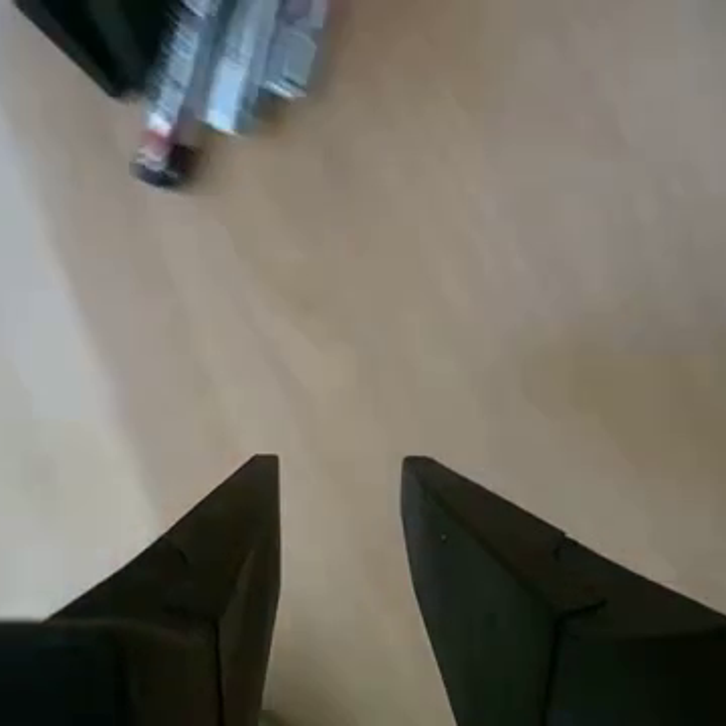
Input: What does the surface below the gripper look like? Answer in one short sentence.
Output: It is a plain, light tan surface that looks like a wooden table.
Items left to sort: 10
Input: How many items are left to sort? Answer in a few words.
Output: 10 items
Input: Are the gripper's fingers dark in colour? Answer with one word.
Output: Yes
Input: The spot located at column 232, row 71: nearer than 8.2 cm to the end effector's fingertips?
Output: Nope
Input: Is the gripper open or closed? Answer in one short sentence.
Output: The gripper is open.
